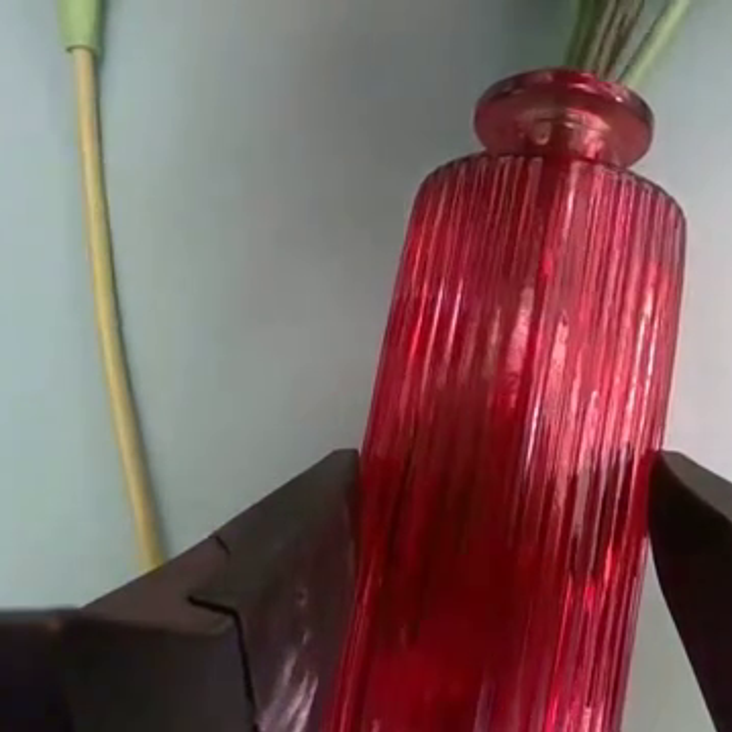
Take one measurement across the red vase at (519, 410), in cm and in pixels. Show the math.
True span: about 4.6 cm
Endpoints: (374, 389), (664, 431)
Apparent span = sqrt((664 - 374)^2 + (431 - 389)^2) = 293 px
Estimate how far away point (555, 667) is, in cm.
8.9
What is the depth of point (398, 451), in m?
0.098
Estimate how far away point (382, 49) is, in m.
0.160
